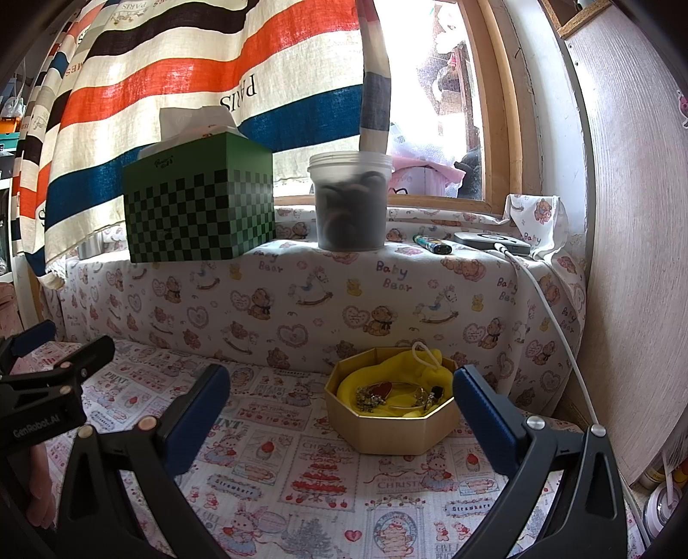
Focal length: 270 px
measured depth of the lidded plastic jar located at (349, 202): 26.2 centimeters
deeper of the point at (136, 340) and the green checkered tissue box located at (199, 202): the point at (136, 340)
sensor-to-lighter located at (431, 244) distance: 27.4 centimeters
nearer the camera, the octagonal tan box located at (389, 430) or the point at (402, 83): the octagonal tan box located at (389, 430)
range to the point at (492, 265): 24.1 centimeters
camera range to the point at (395, 430): 17.2 centimeters
